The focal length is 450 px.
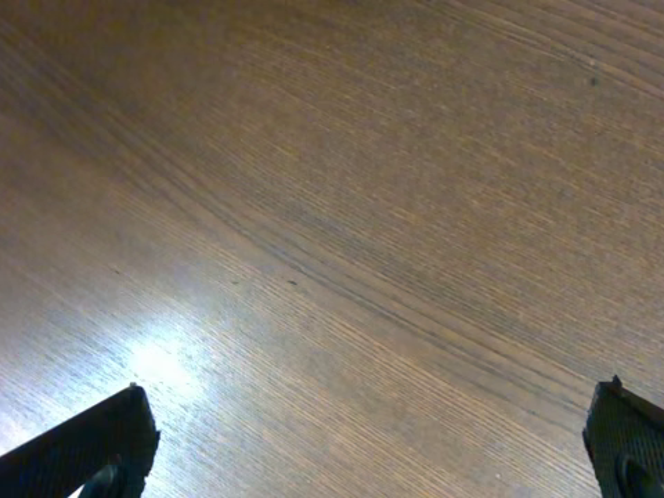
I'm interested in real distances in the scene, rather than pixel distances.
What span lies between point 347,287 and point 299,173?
7.3 cm

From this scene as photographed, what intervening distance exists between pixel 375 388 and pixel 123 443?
186 millimetres

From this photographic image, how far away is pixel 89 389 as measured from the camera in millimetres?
336

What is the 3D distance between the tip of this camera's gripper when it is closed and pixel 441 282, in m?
0.156

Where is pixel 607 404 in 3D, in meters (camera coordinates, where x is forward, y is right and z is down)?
(0.083, 0.054, 0.031)

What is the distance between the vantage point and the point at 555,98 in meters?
0.217

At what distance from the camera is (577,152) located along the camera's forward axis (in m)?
0.214

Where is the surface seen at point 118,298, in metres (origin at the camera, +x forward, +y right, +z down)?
(0.323, -0.146, 0.034)

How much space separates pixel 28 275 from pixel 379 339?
0.892 feet

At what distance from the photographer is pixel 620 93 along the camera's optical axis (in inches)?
8.12

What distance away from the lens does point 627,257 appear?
0.207m

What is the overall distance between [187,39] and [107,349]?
0.711 ft

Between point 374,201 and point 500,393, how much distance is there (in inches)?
4.92

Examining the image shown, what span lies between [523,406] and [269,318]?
6.06 inches

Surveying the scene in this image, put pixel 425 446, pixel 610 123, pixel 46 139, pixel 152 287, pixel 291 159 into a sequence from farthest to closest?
pixel 46 139
pixel 152 287
pixel 291 159
pixel 425 446
pixel 610 123

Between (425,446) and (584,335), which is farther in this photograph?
(425,446)

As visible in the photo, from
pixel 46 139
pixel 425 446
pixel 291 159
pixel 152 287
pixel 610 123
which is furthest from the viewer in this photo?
pixel 46 139

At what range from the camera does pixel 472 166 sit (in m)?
0.233

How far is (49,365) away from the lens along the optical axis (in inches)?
13.75

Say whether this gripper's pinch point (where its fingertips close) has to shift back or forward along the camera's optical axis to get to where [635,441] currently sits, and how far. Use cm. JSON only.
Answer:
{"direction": "back", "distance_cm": 2.1}

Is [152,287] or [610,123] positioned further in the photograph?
[152,287]

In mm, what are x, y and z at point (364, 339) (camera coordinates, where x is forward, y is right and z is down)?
(259, 19, 52)

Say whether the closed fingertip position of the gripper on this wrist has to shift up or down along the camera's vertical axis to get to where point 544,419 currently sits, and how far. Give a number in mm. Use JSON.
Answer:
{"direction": "down", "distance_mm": 55}

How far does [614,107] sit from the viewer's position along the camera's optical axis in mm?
207

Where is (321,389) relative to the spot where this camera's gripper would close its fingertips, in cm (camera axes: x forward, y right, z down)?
(17.5, -1.4, 5.0)

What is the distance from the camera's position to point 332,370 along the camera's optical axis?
0.875 feet

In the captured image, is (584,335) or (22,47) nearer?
(584,335)
